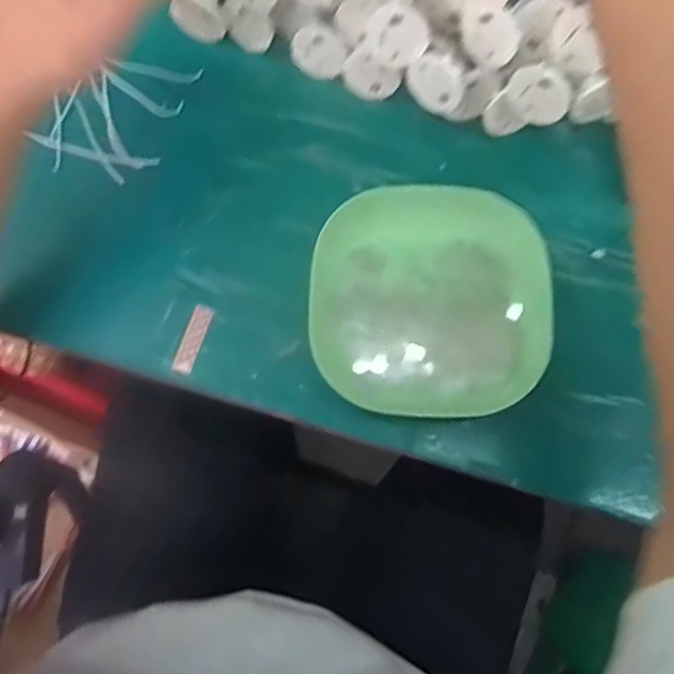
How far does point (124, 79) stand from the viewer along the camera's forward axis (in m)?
0.43

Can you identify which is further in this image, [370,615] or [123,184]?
[370,615]

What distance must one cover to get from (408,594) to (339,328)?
37.5cm

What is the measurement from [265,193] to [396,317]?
124mm

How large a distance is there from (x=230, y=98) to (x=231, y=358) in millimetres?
191

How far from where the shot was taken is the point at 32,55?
0.28 m

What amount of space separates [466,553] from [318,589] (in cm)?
16.9

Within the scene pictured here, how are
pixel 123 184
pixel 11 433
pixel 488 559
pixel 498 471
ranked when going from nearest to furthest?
1. pixel 498 471
2. pixel 123 184
3. pixel 488 559
4. pixel 11 433

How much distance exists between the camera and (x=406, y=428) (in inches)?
15.30

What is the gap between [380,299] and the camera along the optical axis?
389 mm

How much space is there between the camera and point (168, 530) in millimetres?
645

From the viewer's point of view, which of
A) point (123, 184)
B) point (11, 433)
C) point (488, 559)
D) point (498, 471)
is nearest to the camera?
point (498, 471)

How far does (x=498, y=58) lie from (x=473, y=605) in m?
0.48

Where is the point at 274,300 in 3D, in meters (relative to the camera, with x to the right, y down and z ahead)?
(-0.041, -0.024, 0.394)

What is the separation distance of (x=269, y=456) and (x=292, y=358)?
1.063 feet

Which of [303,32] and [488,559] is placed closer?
[303,32]

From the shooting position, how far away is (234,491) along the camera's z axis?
66.8cm

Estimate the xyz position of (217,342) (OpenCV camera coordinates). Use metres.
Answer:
(-0.077, 0.004, 0.389)

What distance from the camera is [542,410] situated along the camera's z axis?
0.38m

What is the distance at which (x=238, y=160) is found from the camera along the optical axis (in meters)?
0.42

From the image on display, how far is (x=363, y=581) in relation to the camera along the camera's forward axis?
0.65 meters

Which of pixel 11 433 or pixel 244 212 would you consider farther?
pixel 11 433

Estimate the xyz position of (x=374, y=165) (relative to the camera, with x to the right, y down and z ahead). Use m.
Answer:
(0.026, -0.120, 0.424)
